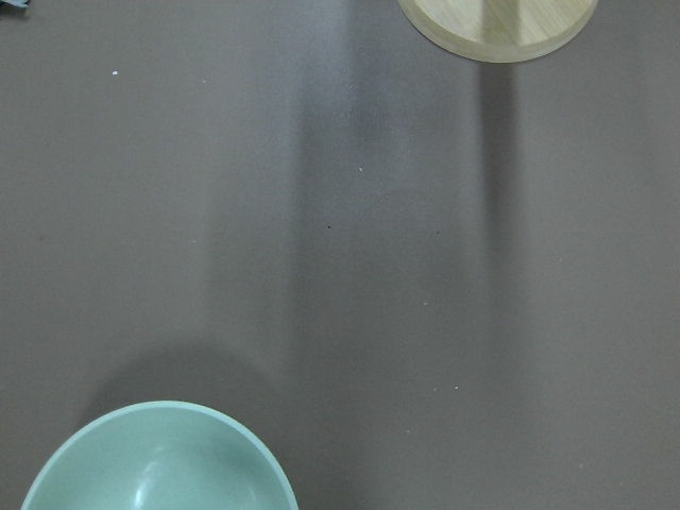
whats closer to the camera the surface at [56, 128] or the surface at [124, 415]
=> The surface at [124, 415]
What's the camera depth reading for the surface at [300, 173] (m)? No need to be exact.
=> 0.32 meters
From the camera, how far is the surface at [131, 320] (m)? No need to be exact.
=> 0.30 meters
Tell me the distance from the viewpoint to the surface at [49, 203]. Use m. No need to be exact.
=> 0.32 meters
